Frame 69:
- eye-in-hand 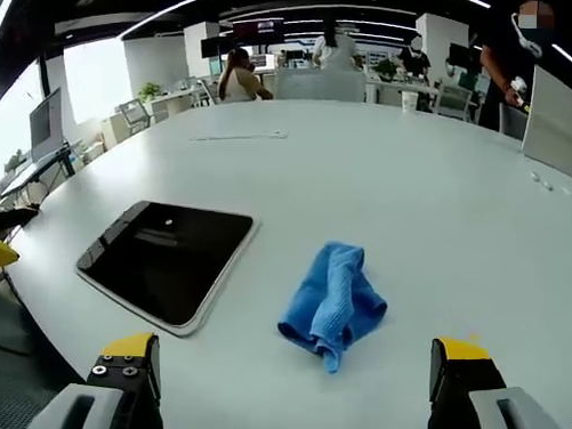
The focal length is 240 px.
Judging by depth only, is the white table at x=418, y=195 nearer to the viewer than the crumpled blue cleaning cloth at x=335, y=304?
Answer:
No.
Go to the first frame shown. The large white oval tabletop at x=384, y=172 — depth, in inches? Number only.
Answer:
15.2
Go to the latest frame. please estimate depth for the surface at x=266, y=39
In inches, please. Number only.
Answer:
98.1
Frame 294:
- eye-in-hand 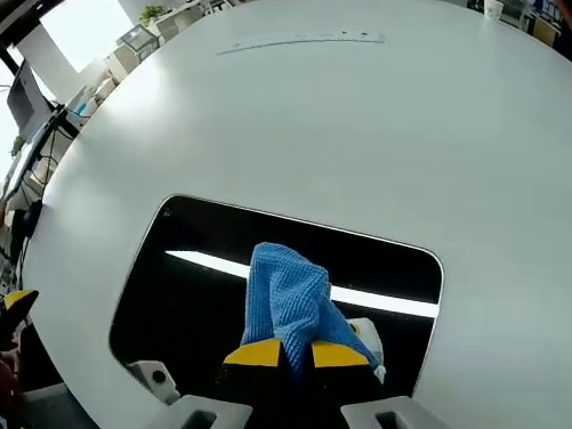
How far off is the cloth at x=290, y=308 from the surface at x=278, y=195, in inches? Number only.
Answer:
3.8
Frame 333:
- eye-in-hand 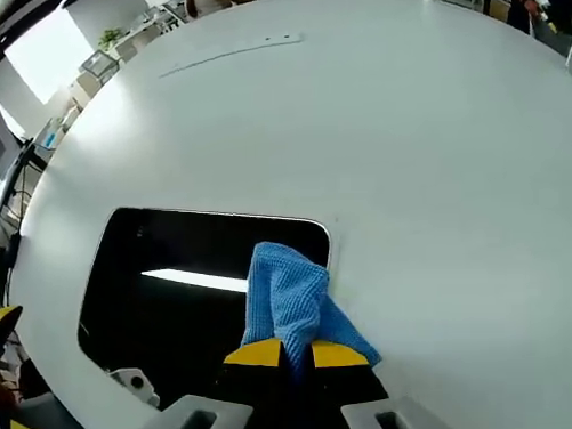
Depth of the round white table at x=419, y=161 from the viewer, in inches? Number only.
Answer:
6.6
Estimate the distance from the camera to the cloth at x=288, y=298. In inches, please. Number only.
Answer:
4.3
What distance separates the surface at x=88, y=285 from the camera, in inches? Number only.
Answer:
7.0
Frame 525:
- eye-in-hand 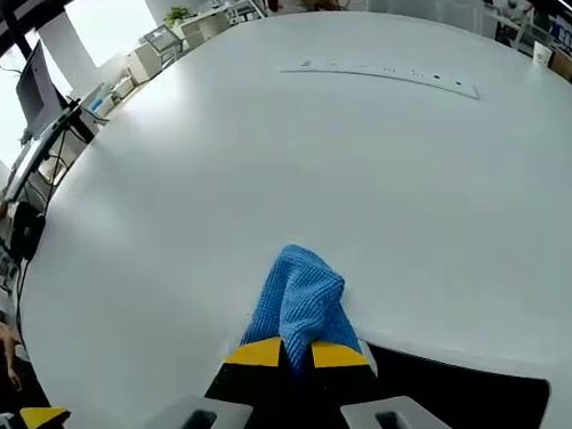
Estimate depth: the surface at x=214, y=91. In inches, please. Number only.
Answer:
13.9
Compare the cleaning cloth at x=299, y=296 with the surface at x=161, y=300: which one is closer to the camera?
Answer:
cleaning cloth at x=299, y=296
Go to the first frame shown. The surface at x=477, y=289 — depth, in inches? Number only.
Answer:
7.1
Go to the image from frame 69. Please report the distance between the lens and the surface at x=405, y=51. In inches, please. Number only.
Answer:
121.0
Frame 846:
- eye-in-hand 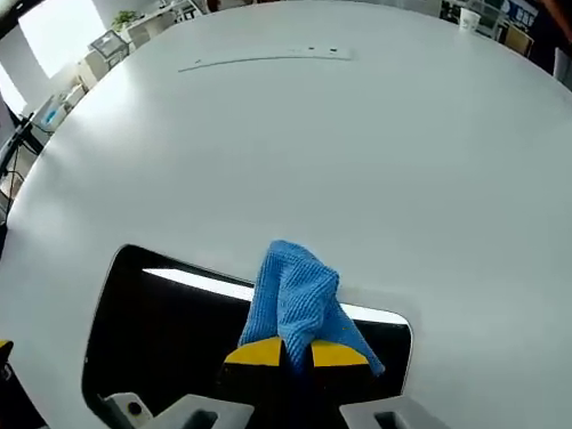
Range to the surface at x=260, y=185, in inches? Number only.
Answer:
7.4
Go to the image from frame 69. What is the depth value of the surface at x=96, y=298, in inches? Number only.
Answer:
7.8
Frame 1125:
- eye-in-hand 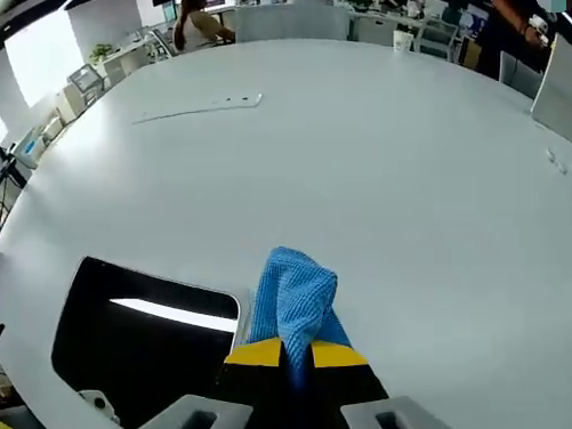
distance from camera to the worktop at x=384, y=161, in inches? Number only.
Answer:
11.3
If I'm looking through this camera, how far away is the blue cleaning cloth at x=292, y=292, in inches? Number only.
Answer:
4.3
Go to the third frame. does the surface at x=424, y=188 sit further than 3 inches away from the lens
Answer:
Yes.
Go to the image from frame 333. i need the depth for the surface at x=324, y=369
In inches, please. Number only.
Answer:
2.9
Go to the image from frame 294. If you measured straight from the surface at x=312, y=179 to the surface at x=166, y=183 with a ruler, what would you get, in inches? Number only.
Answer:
5.9
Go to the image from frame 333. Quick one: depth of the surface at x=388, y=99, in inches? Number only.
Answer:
8.3
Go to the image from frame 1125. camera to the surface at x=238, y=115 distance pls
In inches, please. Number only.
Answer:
15.1
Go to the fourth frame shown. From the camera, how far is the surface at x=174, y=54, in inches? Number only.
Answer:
87.3
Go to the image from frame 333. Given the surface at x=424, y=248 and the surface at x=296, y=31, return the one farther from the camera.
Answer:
surface at x=296, y=31
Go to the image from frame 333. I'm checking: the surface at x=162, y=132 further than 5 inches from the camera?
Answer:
Yes.
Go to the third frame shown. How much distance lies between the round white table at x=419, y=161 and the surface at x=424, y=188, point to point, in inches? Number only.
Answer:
1.1
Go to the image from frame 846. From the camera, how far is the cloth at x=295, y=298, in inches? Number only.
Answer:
4.2
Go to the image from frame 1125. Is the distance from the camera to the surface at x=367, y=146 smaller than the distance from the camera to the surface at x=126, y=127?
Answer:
Yes.
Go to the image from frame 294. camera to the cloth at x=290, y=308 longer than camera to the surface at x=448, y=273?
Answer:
No.
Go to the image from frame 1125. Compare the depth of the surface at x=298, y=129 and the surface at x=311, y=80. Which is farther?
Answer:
surface at x=311, y=80
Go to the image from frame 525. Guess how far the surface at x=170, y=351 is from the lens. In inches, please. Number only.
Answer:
5.5
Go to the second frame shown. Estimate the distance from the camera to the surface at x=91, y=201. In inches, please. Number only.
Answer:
10.2
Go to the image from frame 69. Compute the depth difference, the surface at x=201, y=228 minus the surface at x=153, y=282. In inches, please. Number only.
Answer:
2.6
